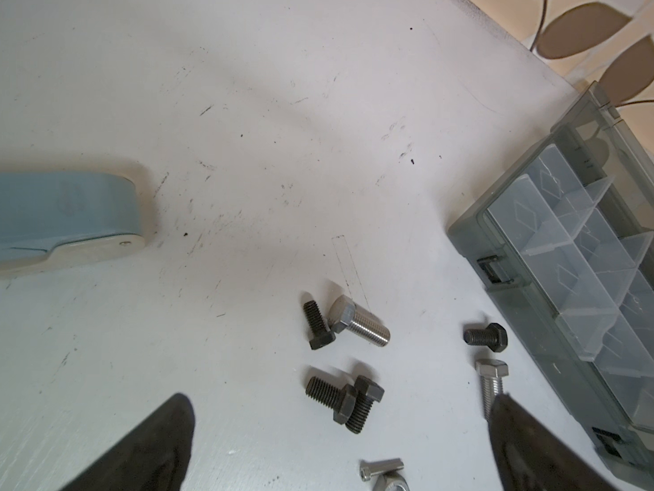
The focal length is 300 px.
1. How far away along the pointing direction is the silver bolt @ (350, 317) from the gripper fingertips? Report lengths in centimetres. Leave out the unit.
11.3
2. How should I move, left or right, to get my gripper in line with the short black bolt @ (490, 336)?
right
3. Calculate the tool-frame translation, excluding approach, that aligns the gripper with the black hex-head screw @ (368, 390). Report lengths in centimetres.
2.0 to the right and 9.8 down
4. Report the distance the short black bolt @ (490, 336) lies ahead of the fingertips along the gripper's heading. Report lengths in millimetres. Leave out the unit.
142
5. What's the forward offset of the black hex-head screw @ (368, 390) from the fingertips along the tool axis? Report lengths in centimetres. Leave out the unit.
8.6
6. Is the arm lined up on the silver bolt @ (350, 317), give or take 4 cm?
no
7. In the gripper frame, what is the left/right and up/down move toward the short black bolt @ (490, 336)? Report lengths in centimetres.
13.6 to the right and 10.4 down
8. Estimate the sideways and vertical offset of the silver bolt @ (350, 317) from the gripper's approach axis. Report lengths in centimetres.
0.8 to the right and 5.9 down
